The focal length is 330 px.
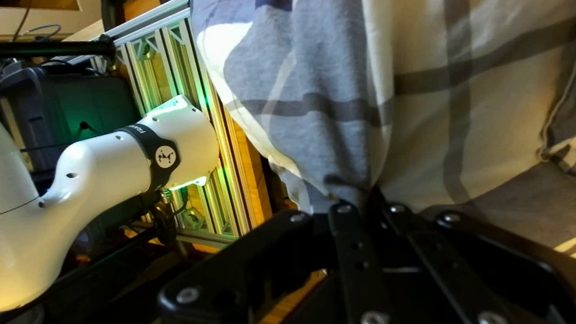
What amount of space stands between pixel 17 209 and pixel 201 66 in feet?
1.146

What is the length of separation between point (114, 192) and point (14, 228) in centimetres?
12.5

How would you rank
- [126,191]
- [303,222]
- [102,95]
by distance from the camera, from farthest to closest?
[102,95] > [126,191] > [303,222]

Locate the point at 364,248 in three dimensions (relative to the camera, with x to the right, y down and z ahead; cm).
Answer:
(2.2, 2.5, 9.7)

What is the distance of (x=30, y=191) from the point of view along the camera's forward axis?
1.406 ft

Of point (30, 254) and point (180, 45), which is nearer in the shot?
point (30, 254)

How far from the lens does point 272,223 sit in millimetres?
117

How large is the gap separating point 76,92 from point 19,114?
145mm

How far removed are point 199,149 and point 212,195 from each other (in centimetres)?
13.6

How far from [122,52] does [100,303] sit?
1168 millimetres

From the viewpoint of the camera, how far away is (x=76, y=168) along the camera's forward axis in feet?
1.544

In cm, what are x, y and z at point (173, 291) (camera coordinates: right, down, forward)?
(-3.0, 3.3, 8.6)

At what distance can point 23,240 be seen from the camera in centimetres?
41.1

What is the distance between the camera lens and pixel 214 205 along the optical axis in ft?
2.336

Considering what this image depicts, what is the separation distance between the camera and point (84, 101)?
2.166ft

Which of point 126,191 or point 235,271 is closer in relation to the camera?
point 235,271

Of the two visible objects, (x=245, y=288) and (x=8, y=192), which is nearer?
(x=245, y=288)

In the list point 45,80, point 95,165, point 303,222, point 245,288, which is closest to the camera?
point 245,288

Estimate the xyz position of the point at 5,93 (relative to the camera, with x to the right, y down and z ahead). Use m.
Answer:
(-0.584, -0.142, 0.677)

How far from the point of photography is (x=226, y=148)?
0.637m

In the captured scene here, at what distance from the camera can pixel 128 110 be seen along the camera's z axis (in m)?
0.747

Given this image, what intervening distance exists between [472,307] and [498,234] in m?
0.050

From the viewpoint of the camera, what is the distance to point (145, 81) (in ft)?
2.353
